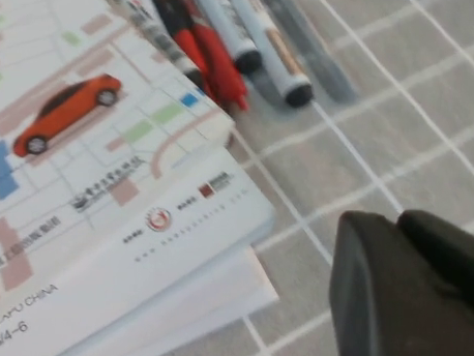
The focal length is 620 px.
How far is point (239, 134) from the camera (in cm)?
32.3
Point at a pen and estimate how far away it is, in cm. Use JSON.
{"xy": [289, 78], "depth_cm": 32.0}
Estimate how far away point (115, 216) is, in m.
0.262
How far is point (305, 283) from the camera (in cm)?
28.4
